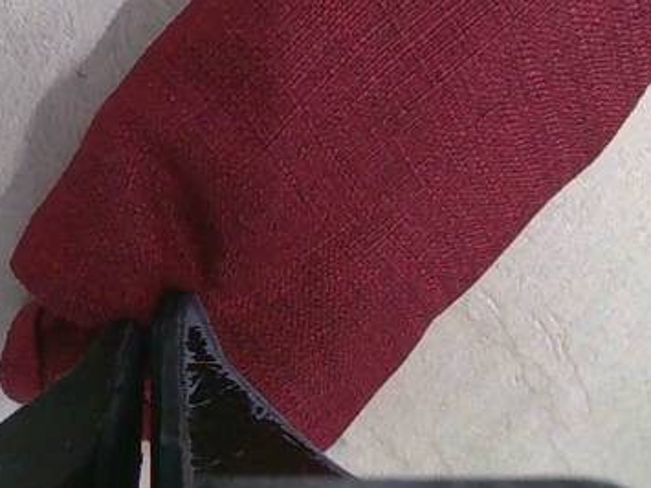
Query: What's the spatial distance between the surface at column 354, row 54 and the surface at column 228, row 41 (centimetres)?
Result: Just about 2.1 cm.
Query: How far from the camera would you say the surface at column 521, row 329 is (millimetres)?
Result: About 212 mm.
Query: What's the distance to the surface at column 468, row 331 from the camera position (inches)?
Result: The surface at column 468, row 331 sits about 8.0 in away.
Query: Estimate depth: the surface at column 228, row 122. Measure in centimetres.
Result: Its depth is about 12.5 cm.
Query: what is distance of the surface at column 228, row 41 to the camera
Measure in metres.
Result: About 0.123 m.
